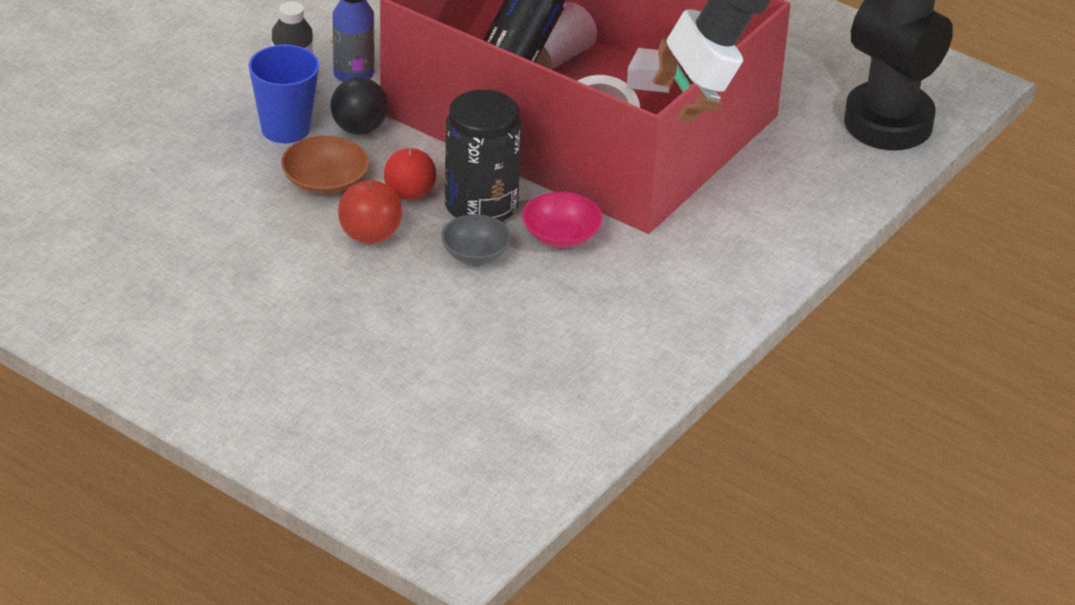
How far into the scene is the surface at (281,9), counting from the camera? 3.37 m
Tell me the distance from the viewpoint to the cup located at (568,36). 3.45 m
Please report the distance between the lens and the bowl located at (324,164). 3.31 m
Could you check which is nearer to the camera, the surface at (509,195) or the surface at (946,406)? the surface at (509,195)
camera to the surface at (453,98) distance pls 3.31 m
I'd like to know the distance between the surface at (281,9) and the bowl located at (324,164). 0.21 m
